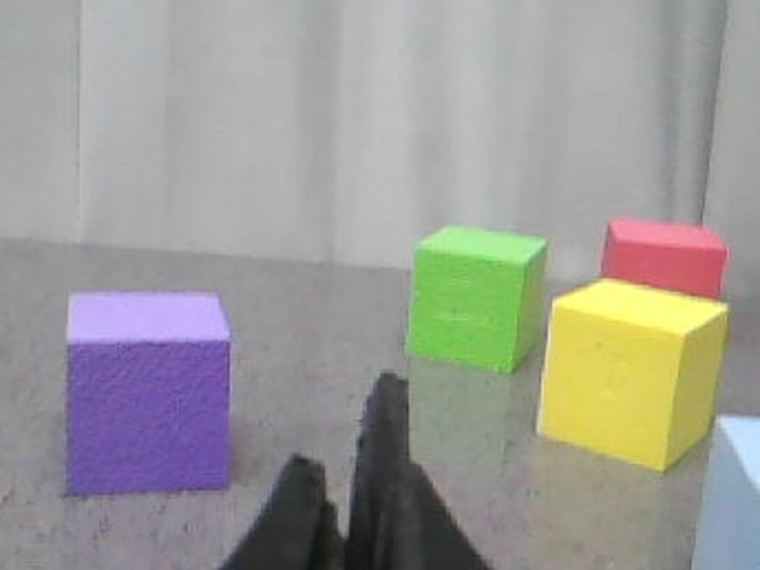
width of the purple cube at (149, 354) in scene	5.8cm
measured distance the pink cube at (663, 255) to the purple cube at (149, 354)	34.2cm
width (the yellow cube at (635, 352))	8.0cm
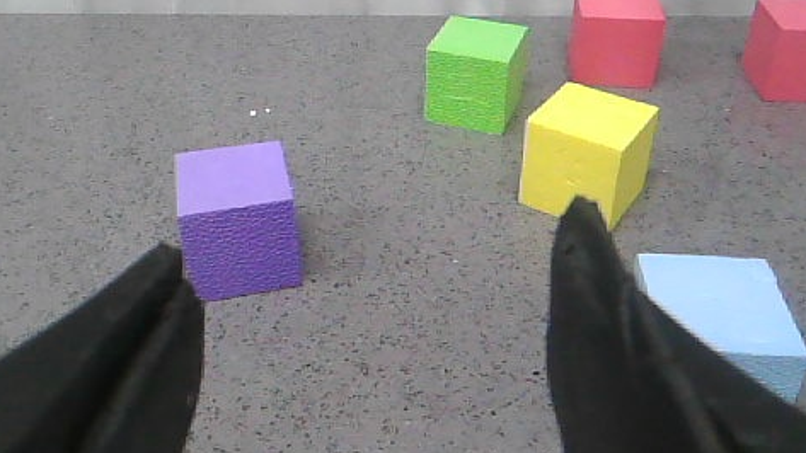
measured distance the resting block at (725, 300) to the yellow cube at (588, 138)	13.3cm
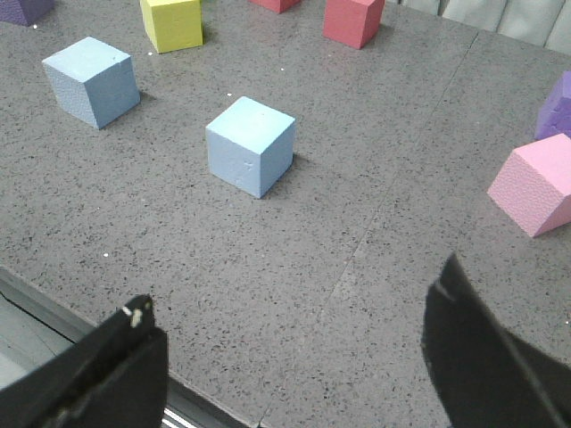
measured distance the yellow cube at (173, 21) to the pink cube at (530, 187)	43.6cm
